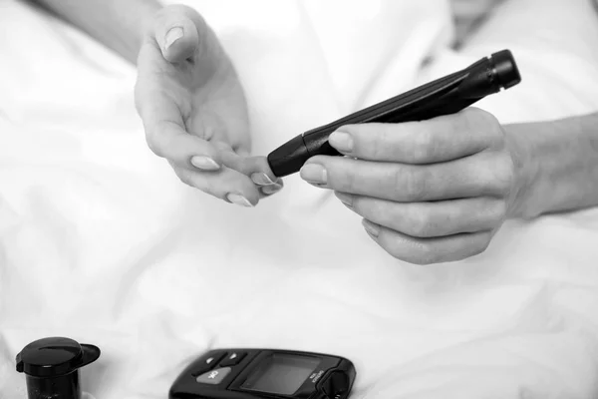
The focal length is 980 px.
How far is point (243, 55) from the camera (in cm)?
54.1
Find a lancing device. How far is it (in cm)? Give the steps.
Pixel: (406, 108)
Endpoints: (268, 162), (515, 66)
Apparent size = sqrt((515 - 268)^2 + (162 - 66)^2) = 265 px
True size ≈ 11.0 cm
Distance from the camera = focal length * true size / apparent size = 980 * 11.0 / 265 = 40.7 cm
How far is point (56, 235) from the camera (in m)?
0.479
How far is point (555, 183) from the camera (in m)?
0.497
